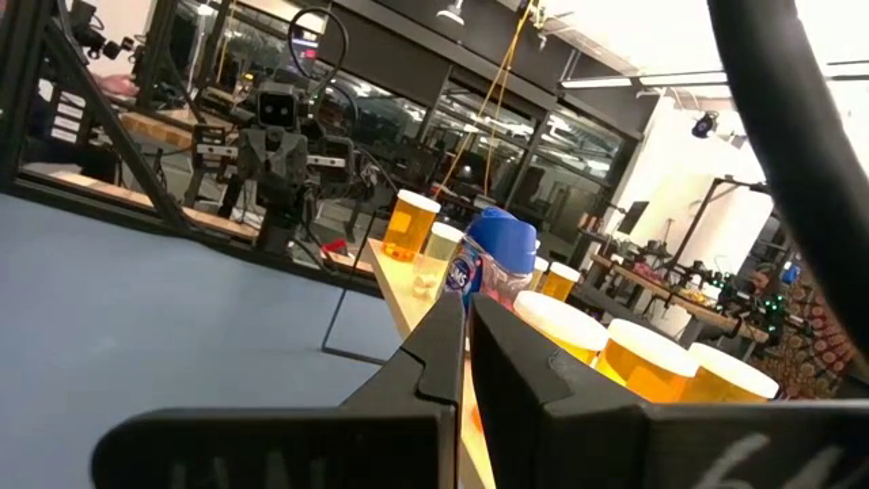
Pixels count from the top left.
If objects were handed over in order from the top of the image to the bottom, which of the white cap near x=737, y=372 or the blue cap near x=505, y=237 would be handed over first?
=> the blue cap
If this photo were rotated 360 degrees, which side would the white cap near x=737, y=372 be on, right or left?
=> right
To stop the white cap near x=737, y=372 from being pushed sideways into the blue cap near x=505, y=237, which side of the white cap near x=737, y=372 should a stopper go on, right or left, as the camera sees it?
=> left
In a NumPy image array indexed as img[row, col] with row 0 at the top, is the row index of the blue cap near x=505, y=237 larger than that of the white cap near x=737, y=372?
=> no
